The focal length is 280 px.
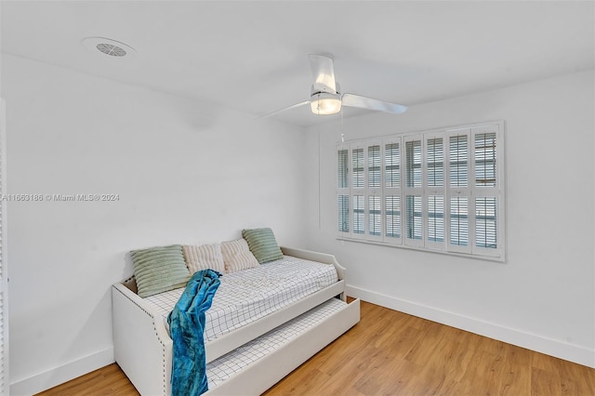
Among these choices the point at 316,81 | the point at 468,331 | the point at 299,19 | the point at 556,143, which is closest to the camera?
the point at 299,19

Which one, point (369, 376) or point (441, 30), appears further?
point (369, 376)

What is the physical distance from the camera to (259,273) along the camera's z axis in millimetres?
2914

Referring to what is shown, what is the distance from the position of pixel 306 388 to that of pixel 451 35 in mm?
2637

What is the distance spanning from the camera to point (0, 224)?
1764mm

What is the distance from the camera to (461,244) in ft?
9.69

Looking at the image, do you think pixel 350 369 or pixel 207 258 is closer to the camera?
pixel 350 369

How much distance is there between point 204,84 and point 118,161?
104 cm

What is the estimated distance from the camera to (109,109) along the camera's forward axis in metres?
2.43

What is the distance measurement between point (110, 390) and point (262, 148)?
286 cm

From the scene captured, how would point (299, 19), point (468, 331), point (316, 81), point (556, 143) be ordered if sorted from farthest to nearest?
point (468, 331) > point (556, 143) > point (316, 81) > point (299, 19)

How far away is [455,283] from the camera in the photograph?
9.87 feet

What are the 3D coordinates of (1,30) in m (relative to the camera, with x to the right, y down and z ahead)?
(-1.79, -1.01, 1.68)

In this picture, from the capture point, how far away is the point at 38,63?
2086 mm

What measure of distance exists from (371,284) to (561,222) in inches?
80.1

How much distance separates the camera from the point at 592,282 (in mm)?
2320

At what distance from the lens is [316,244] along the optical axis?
4293 mm

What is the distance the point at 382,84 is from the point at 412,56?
0.53m

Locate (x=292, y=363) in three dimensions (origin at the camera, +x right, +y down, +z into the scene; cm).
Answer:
(-4, 131, 220)

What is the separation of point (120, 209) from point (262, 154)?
1827 mm

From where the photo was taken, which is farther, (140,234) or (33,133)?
(140,234)

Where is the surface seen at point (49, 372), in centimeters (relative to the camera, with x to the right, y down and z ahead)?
(-187, 131, 209)

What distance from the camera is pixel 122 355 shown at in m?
2.24
